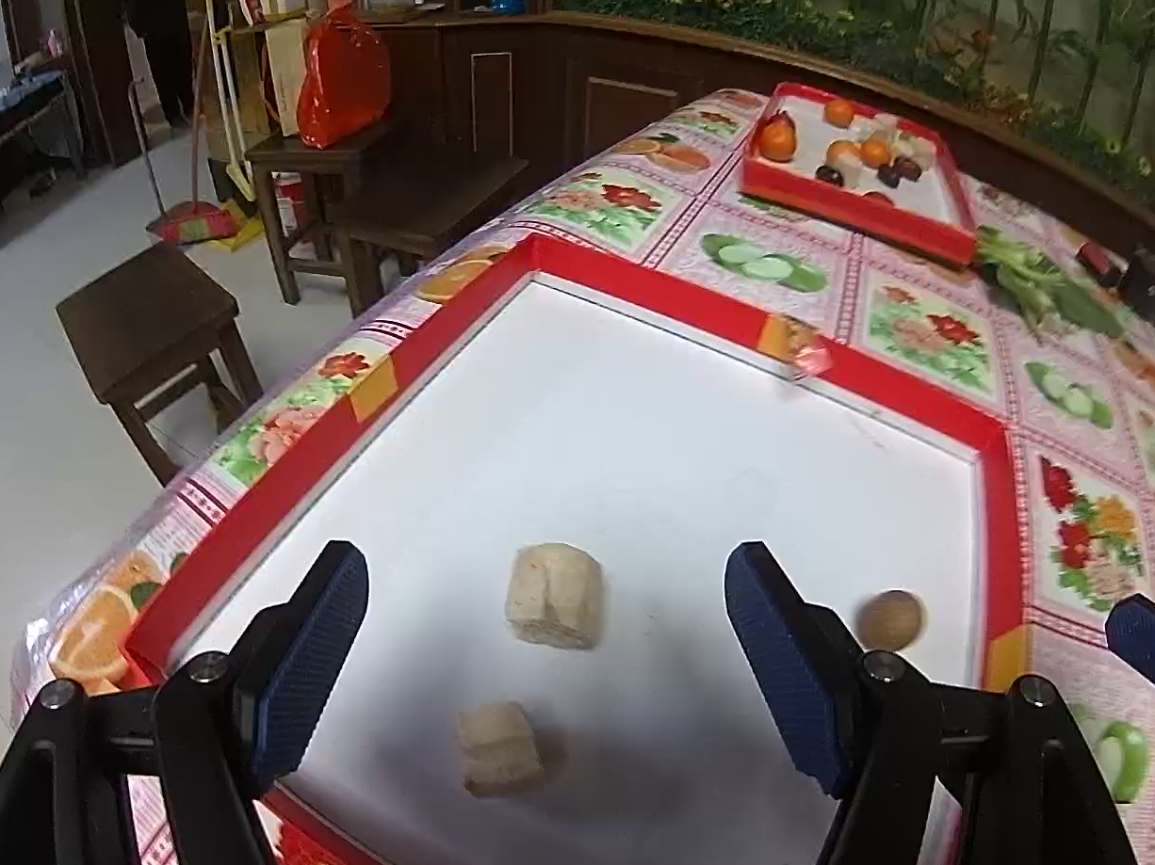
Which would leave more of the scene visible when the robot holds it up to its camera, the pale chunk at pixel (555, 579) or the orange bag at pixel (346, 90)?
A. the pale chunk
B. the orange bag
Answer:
A.
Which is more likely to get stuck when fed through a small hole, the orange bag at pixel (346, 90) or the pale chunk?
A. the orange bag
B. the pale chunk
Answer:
A.
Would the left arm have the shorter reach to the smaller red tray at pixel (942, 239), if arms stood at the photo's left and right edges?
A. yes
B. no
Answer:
B.
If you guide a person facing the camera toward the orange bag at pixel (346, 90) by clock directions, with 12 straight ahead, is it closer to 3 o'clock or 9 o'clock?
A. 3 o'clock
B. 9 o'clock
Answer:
A.
